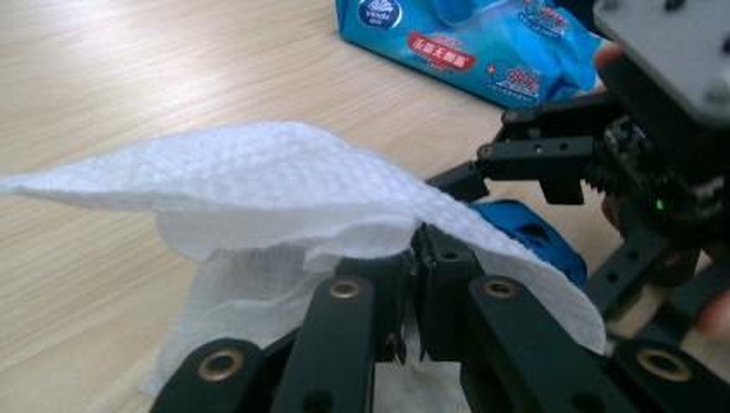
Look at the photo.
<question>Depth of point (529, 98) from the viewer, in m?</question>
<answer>0.281 m</answer>
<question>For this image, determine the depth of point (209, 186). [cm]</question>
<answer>8.5 cm</answer>
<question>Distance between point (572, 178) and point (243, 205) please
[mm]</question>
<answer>142 mm</answer>
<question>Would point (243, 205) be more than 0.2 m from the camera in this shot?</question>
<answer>nope</answer>
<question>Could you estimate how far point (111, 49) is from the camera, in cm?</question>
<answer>27.9 cm</answer>
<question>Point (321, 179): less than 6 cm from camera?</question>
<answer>nope</answer>
